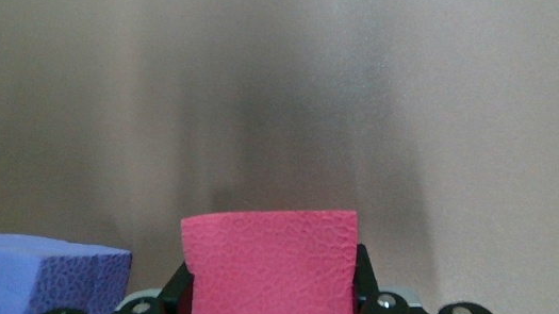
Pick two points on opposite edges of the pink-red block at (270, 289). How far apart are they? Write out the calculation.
Actual size ≈ 5.0 cm
Edges: (194, 289), (351, 289)
Size in the image = 351 - 194 = 157 px
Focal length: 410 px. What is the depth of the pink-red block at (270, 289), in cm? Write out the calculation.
Distance from the camera = focal length * actual size / size in the image = 410 * 5.0 / 157 = 13.1 cm
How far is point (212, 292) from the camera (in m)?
0.13
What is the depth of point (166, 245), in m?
0.19
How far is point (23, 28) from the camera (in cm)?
23.7
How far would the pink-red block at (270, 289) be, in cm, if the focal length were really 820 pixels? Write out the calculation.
Distance from the camera = focal length * actual size / size in the image = 820 * 5.0 / 157 = 26.1 cm
